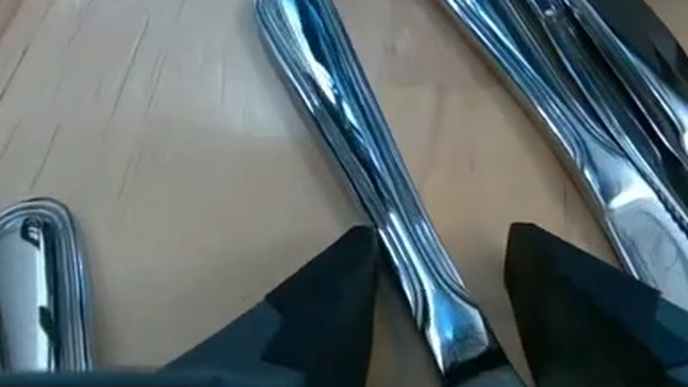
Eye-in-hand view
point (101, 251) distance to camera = 114 millimeters.
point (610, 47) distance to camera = 119 millimeters.
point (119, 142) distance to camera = 126 millimeters.
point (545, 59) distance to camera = 122 millimeters.
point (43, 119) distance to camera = 131 millimeters.
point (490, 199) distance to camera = 112 millimeters.
